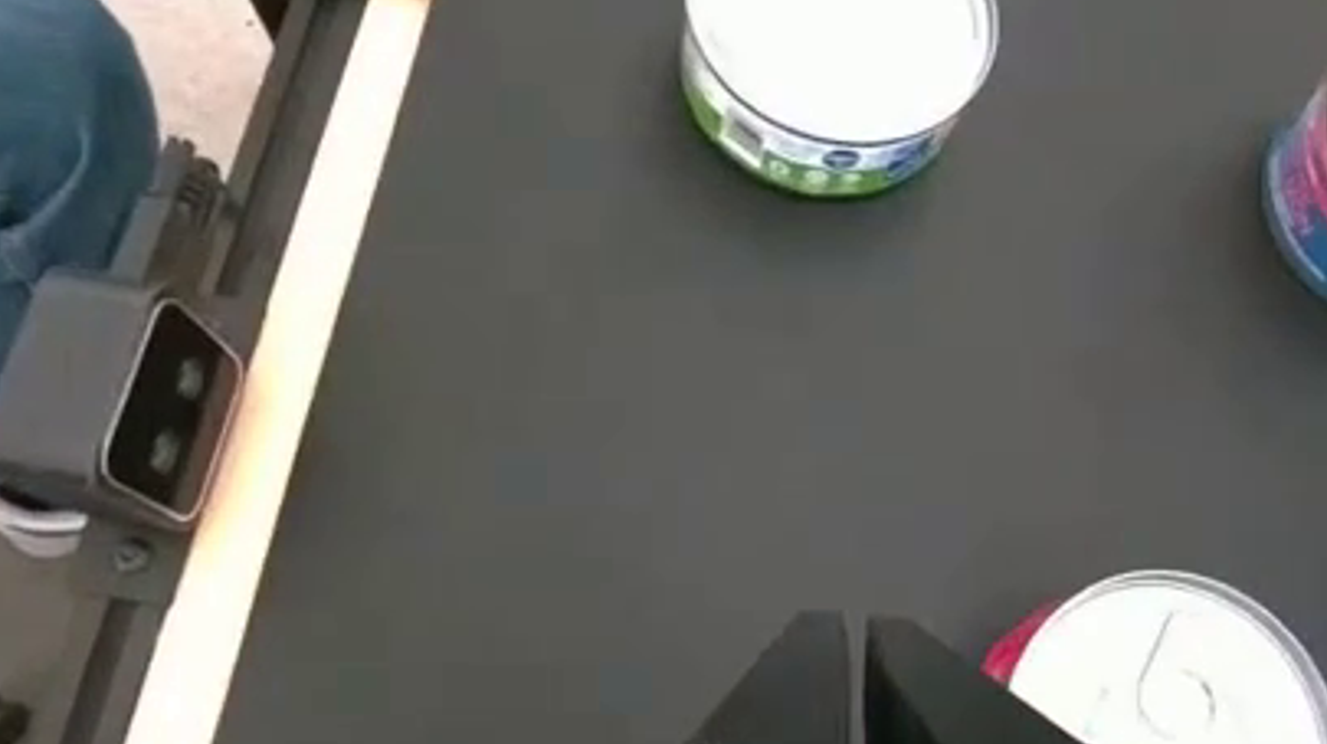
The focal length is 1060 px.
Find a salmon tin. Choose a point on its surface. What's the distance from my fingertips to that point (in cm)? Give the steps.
Where the fingertips would meet: pixel (863, 653), depth ≈ 10.9 cm
Salmon tin: pixel (840, 4), depth ≈ 28.3 cm
Forward = object depth - fingertip depth = 28.3 - 10.9 = 17.4 cm
Right of the fingertips ≈ 1.1 cm
Down from the fingertips ≈ -14.4 cm
Distance = sqrt(forward^2 + right^2 + down^2) = sqrt(17.4^2 + 1.1^2 + (-14.4)^2) = 22.6 cm
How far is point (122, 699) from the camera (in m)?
0.24
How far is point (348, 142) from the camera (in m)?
0.29
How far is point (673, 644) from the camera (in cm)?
26.6
